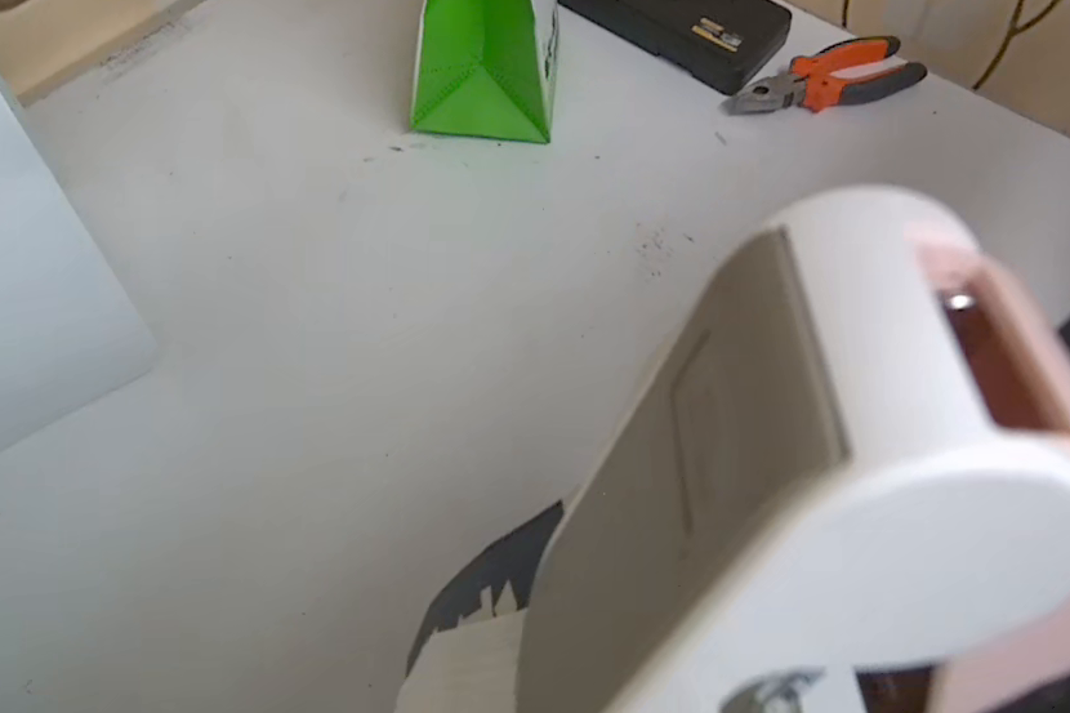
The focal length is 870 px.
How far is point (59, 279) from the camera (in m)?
0.42
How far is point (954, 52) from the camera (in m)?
0.74
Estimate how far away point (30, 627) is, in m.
0.39
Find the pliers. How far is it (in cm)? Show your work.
Pixel: (837, 78)
Edges: (740, 92), (913, 60)
Size in the image = √((913 - 740)² + (92 - 60)²) = 176 px
Actual size ≈ 13.6 cm
Distance = focal length · actual size / size in the image = 870 · 13.6 / 176 = 67.2 cm
